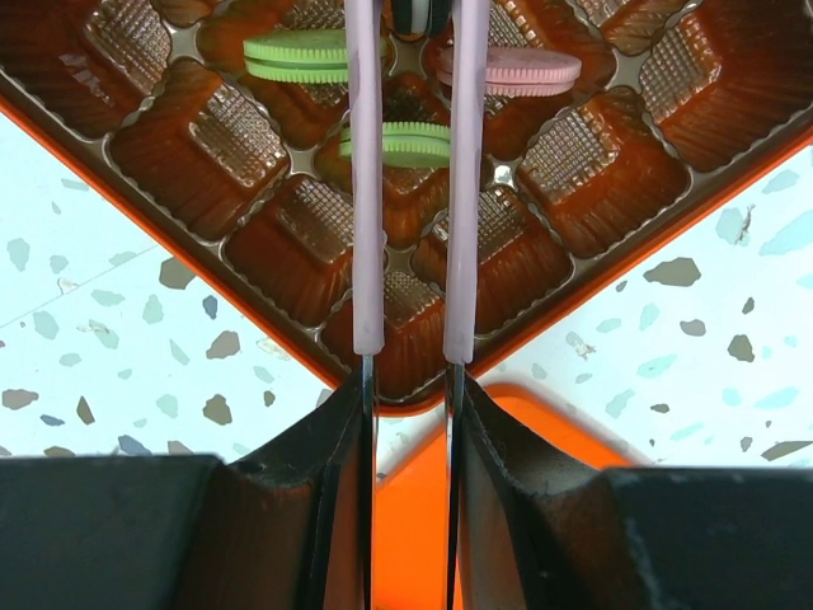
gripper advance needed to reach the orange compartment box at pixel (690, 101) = 9cm
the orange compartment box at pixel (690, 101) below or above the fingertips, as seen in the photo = above
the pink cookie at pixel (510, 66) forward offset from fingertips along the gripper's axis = 6cm
